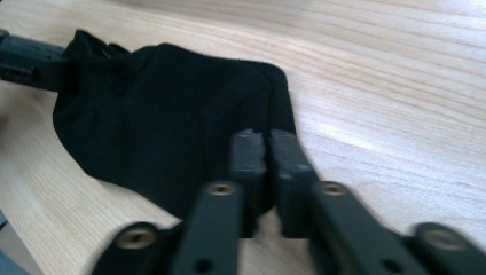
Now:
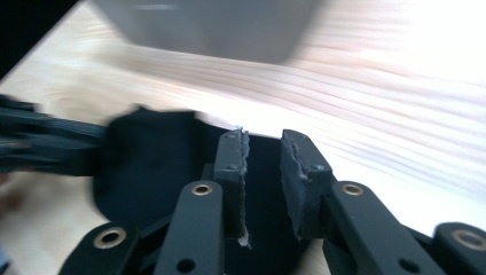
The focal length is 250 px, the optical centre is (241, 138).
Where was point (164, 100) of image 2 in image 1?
[166, 36]
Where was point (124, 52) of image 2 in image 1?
out of view
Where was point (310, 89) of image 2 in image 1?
[345, 19]
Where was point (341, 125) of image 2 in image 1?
[384, 59]
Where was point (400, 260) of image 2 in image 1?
on the gripper
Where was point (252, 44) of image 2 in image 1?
out of view
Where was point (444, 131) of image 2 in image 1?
out of view
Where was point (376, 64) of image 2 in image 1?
out of view
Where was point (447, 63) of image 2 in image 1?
out of view
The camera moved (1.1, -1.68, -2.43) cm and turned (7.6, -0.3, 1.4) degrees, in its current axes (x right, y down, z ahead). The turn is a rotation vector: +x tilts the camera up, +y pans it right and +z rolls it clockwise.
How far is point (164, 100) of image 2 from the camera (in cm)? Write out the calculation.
Match in image 1: (166, 36)
Lens distortion: small
Corrected for the turn = (166, 36) rotated by (-7.6, 0.3, -1.4) degrees = (169, 75)
Disparity in y = 75 − 100 = -25 px
Pixels from centre = 75 − 138 = -63 px
Depth = (focal length × move down − pixels from centre × move ahead) ÷ disparity = (250 × (-1.68) − (-63) × (-2.43)) ÷ (-25) = (-420 − 153.09) ÷ (-25) = -573.09 ÷ (-25) = 22.9 cm
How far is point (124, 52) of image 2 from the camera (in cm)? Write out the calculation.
Match in image 1: out of view, so can't triangulate
Depth by eye ≈ 29.0 cm
